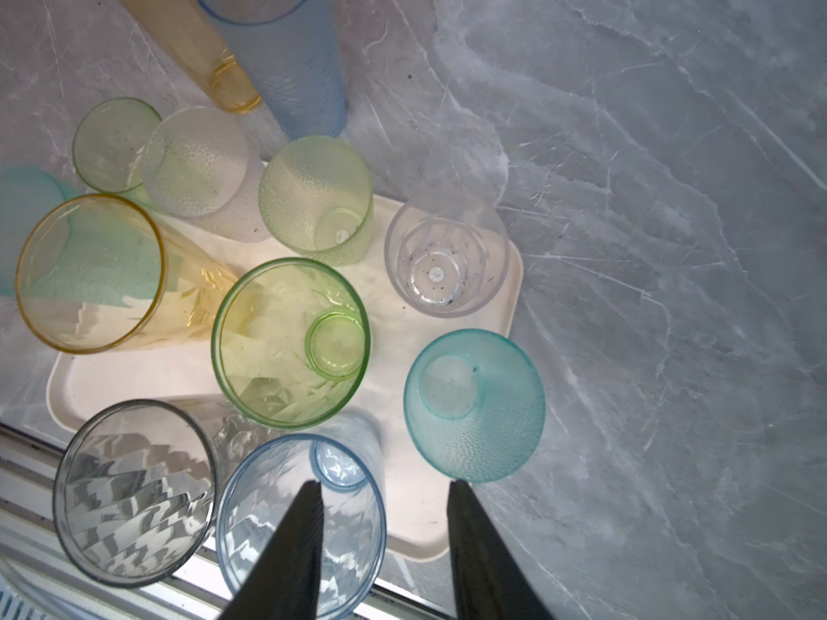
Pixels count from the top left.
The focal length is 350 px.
[INFO] the tray at x=90, y=382 horizontal offset from tool tip (m; positive means right): -0.27
[INFO] the dimpled teal tumbler at x=473, y=394 from gripper fingertips (m): 0.12
[INFO] fingertip plane to the tray at x=90, y=382 (m): 0.20
